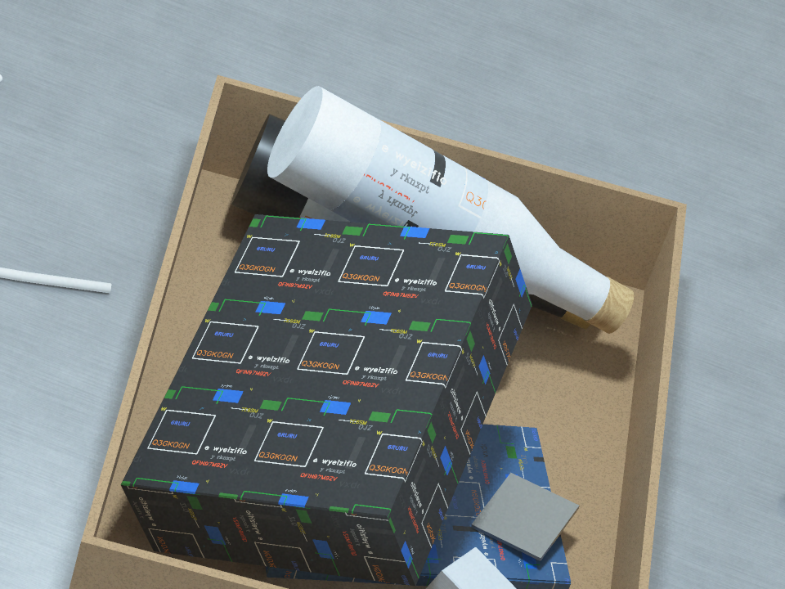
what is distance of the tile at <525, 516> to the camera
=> Around 5.8 feet.
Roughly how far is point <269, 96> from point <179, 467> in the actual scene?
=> About 1.1 feet apart.
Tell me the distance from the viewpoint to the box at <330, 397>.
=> The depth is 5.5 feet.
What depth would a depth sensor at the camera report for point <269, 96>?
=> It's 6.2 feet away.
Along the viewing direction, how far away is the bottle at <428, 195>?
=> It's about 5.9 feet away.
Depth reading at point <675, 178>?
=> Somewhere near 6.7 feet.
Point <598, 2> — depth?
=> I'd estimate 7.1 feet.
